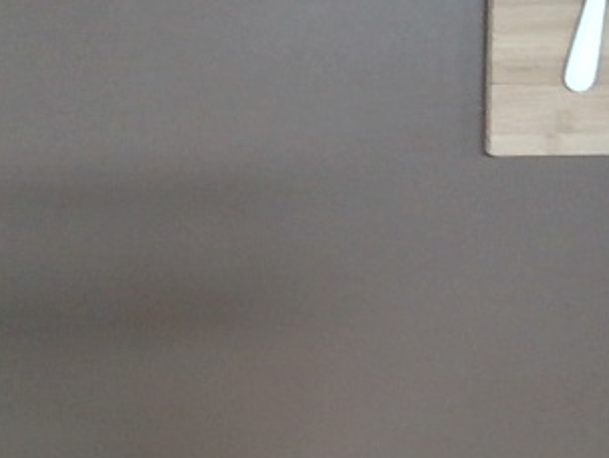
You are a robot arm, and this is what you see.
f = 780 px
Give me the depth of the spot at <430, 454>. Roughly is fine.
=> Maybe 67 centimeters.
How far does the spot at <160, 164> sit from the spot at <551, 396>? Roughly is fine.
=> Just about 38 centimeters.
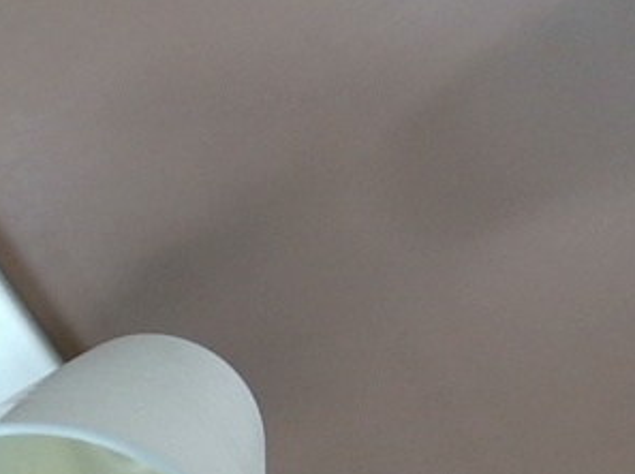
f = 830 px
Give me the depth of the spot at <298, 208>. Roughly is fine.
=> Maybe 35 centimeters.
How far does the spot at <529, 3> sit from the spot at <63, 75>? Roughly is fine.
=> Just about 19 centimeters.
